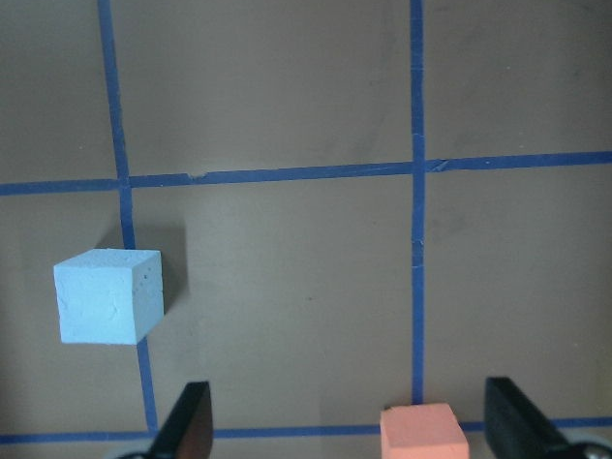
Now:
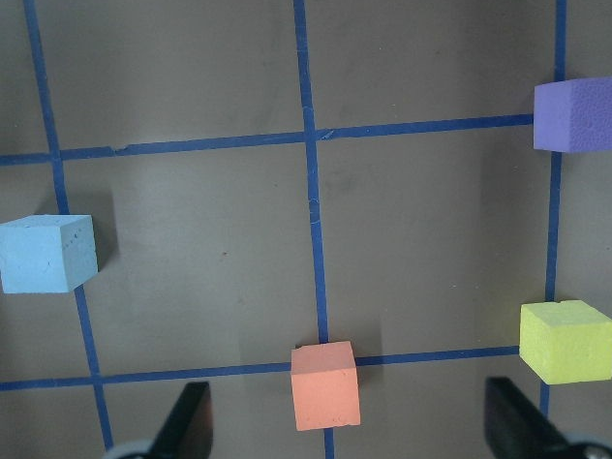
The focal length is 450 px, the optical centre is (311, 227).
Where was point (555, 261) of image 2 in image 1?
out of view
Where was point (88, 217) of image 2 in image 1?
[157, 253]
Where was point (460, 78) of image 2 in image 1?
[600, 105]
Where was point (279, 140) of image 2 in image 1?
[382, 171]
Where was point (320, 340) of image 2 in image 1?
[412, 401]
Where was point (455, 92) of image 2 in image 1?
[594, 121]
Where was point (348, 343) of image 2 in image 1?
[446, 406]
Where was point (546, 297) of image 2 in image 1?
out of view
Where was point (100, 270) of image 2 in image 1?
[166, 313]
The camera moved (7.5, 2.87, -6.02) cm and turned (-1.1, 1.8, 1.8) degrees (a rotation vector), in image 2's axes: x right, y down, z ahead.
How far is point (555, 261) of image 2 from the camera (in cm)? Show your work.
Same point in image 1: out of view, so can't triangulate
Depth ≈ 45.7 cm
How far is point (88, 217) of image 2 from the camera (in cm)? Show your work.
Same point in image 1: (157, 253)
Lens distortion: small
With the camera's turn undone = (157, 253) rotated by (1.1, -1.8, -1.8) degrees = (142, 250)
Disparity in x = 142 - 88 = 54 px
Pixels from centre = 142 - 311 = -169 px
Depth = (focal length * move right - pixels from centre * move ahead) / disparity = (450 * 7.5 - (-169) * (-6.02)) / 54 = (3375 - 1017.38) / 54 = 2357.62 / 54 = 43.7 cm
